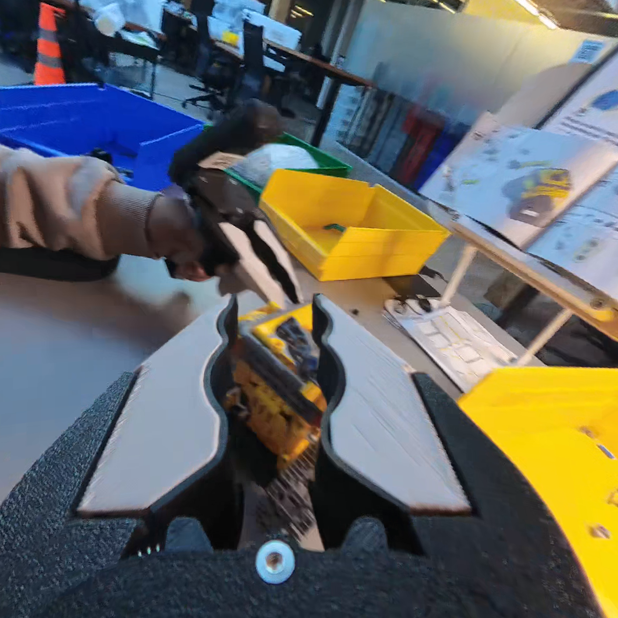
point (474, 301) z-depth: 265.1cm
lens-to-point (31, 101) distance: 52.9cm
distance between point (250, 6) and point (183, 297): 558.4cm
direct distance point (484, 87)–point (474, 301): 292.1cm
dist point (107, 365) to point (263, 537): 19.8cm
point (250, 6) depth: 459.3cm
